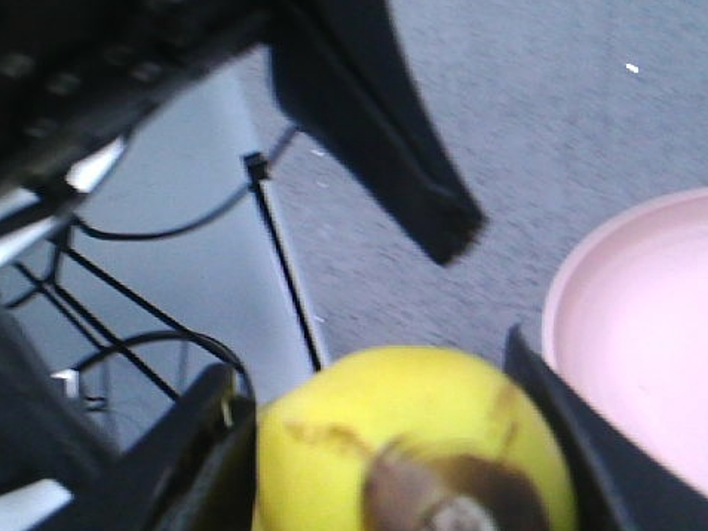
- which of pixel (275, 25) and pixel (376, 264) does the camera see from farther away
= pixel (376, 264)
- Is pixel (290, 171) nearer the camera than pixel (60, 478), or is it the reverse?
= pixel (60, 478)
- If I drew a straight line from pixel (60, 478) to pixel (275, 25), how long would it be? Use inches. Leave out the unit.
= 4.4
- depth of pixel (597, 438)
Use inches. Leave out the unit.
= 3.4
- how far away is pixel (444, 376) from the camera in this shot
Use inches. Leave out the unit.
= 3.6
